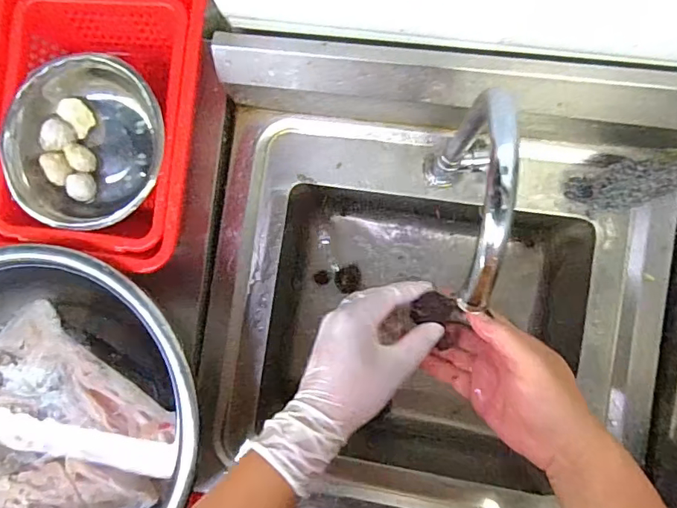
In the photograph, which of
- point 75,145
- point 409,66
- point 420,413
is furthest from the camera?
point 420,413

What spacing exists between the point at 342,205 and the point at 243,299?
234 mm

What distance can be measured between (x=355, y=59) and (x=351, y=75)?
0.65 inches

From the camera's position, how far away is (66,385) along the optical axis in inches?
20.44

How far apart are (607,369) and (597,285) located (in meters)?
0.092

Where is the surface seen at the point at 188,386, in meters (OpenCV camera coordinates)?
(-0.142, 0.125, 0.466)

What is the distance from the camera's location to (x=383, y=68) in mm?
488

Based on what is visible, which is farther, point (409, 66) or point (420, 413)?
point (420, 413)

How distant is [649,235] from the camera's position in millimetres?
559

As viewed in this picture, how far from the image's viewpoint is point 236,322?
59.6cm

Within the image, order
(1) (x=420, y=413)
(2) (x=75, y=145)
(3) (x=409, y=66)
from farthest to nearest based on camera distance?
(1) (x=420, y=413)
(2) (x=75, y=145)
(3) (x=409, y=66)

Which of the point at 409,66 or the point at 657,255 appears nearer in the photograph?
the point at 409,66

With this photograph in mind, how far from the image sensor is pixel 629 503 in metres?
0.376

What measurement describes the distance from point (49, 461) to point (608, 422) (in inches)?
23.38

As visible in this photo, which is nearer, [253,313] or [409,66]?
[409,66]

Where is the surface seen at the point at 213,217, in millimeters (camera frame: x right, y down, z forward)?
(-150, -43, 591)

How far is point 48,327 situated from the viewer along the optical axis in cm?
49.4

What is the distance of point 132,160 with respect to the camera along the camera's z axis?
0.544 metres

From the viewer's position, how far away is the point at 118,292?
471 mm

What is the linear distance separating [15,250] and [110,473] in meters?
0.247

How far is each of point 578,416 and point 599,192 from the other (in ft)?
0.804

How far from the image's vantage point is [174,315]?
565mm

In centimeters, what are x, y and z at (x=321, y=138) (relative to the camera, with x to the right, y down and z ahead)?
(-2.1, -13.6, 59.3)
